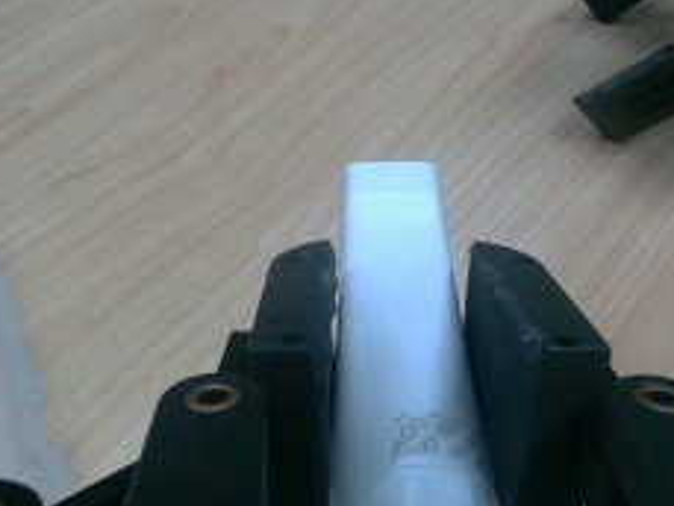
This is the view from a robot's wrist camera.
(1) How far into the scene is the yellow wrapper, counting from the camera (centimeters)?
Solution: No yellow wrapper in view, so I can't say.
(2) Does the photo show a white tube?
Solution: Yes.
